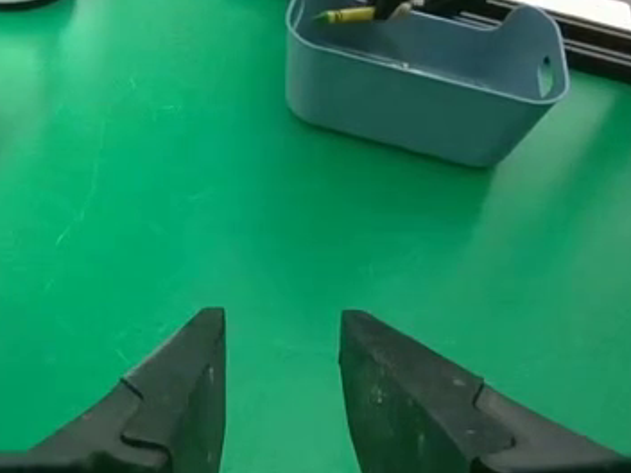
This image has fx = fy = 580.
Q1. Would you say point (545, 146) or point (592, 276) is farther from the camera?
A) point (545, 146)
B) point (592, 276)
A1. A)

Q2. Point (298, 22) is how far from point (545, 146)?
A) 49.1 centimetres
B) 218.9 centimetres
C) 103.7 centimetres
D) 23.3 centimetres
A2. D)

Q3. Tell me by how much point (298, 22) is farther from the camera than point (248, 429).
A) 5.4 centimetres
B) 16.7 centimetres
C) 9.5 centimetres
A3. B)

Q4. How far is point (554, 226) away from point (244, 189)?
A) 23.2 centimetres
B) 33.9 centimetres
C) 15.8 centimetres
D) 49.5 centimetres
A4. A)

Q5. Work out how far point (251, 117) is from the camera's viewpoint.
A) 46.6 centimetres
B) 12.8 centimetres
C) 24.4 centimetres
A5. A)

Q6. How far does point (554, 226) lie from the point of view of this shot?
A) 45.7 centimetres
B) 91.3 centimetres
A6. A)

